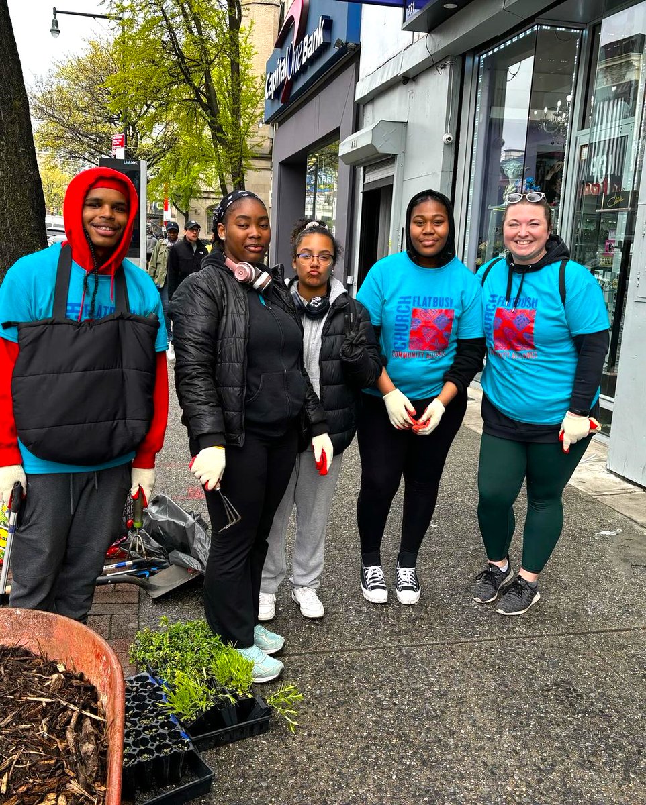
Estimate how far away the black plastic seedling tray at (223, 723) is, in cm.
256.4
